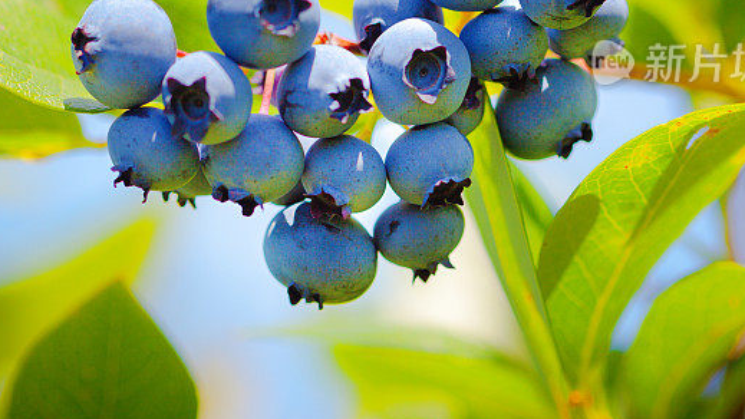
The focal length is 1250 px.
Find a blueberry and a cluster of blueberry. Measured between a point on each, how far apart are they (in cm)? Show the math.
Blueberry: pixel (124, 49), depth ≈ 15.8 cm
Cluster of blueberry: pixel (343, 88), depth ≈ 15.9 cm
Gap across the image ≈ 2.8 cm
Depth gap = 15.9 - 15.8 = 0.1 cm
Straight-line distance = √(gap across the image² + depth gap²) = √(2.8² + 0.1²) = 2.8 cm
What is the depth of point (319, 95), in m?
0.159
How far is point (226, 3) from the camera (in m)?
0.161
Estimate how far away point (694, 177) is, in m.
0.177
